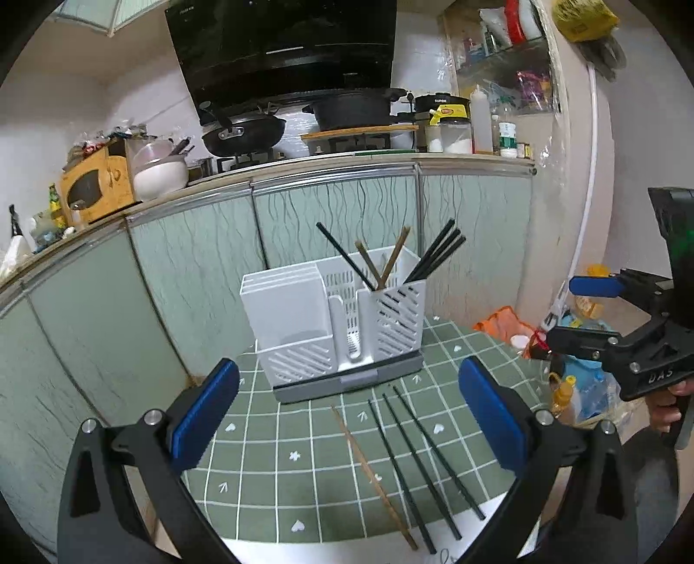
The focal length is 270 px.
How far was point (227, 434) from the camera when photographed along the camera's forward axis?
318 mm

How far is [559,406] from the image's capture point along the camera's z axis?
0.421m

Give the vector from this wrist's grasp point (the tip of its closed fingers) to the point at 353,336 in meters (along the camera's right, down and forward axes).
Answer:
(0.009, 0.030, 0.228)

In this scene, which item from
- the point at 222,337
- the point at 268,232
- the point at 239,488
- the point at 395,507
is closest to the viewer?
the point at 395,507

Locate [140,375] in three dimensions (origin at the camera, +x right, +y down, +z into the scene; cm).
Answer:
(-64.7, 27.2, 61.5)

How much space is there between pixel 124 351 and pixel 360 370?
70.1cm

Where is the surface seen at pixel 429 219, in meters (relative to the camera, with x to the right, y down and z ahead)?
(0.234, -0.195, 0.714)

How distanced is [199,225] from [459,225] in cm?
75.8

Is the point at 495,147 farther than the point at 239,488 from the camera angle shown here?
Yes

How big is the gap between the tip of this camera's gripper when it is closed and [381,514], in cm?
23.5

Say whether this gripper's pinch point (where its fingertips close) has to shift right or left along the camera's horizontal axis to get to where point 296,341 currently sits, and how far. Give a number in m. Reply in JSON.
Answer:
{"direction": "left", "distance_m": 0.067}

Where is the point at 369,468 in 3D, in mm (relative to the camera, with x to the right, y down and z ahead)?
(27, 216, 266)

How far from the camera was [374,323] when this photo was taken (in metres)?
0.352

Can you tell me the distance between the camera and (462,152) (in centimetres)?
67.5

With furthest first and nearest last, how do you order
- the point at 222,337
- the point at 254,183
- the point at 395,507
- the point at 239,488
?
1. the point at 222,337
2. the point at 254,183
3. the point at 239,488
4. the point at 395,507

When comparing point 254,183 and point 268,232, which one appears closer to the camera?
point 254,183

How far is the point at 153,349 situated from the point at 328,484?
79.0 centimetres

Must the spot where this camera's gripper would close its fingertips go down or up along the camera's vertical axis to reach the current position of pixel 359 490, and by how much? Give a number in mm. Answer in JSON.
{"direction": "down", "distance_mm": 201}

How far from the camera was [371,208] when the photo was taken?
0.701m

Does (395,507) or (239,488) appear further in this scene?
(239,488)

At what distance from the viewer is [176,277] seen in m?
0.720

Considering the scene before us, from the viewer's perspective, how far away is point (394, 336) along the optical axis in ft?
1.223

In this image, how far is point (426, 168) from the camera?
2.128ft

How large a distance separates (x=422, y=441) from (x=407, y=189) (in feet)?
2.011

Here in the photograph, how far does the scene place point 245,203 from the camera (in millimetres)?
654

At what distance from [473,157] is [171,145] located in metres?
0.909

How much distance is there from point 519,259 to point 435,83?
94.5cm
